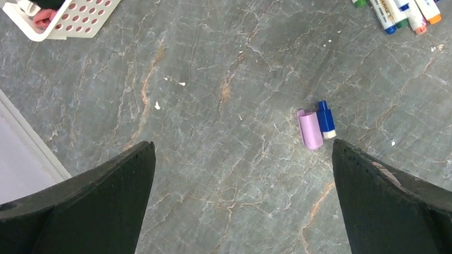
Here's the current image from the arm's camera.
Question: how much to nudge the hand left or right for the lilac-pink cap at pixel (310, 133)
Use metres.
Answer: right by 0.073 meters

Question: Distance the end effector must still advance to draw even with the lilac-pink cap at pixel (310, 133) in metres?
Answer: 0.109 meters

